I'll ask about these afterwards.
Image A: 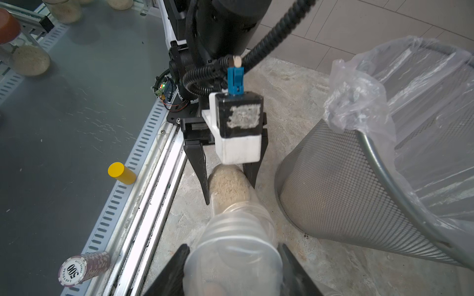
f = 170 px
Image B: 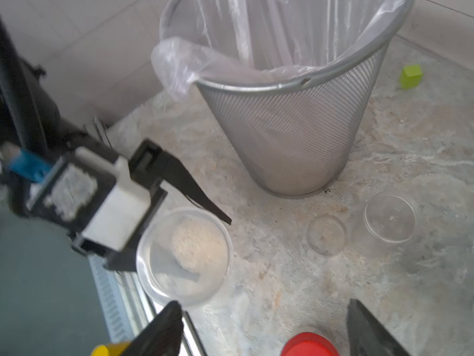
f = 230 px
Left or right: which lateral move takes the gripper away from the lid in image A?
right
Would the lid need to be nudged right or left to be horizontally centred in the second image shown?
left
